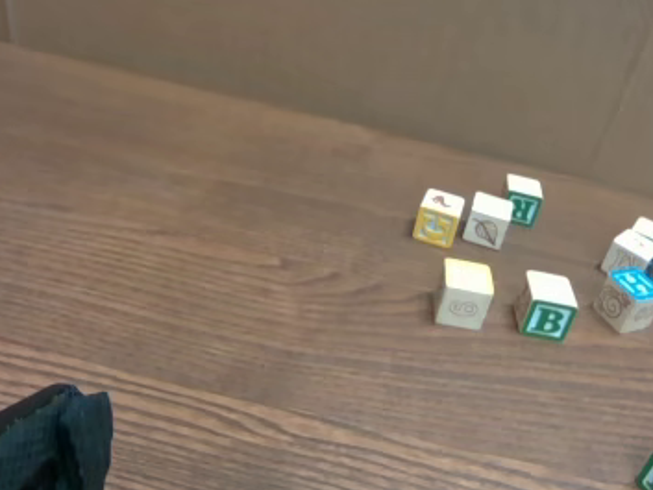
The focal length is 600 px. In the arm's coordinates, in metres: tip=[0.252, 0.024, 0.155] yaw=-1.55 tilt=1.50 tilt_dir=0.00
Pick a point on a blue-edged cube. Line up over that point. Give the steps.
Blue-edged cube: pixel (631, 296)
Where the gripper would land: below the picture
Offset right in the picture ≈ 0.200 m
Offset up in the picture ≈ 0.257 m
Picture right, in the arm's axes = (cos(yaw), sin(yaw)) = (cos(-1.55), sin(-1.55)) = (0.021, -1.000)
Picture up, in the arm's axes = (-sin(yaw), cos(yaw)) = (1.000, 0.021)
Move = offset right * picture right + offset up * picture up = 0.200 * (0.021, -1.000) + 0.257 * (1.000, 0.021) = (0.261, -0.195) m
Target = tip + move = (0.252, 0.024) + (0.261, -0.195) = (0.513, -0.171) m
Distance to move = sqrt(0.261^2 + (-0.195)^2) = 0.326 m
Lined up before the move (within 0.02 m)? 0.326 >= 0.02, so no
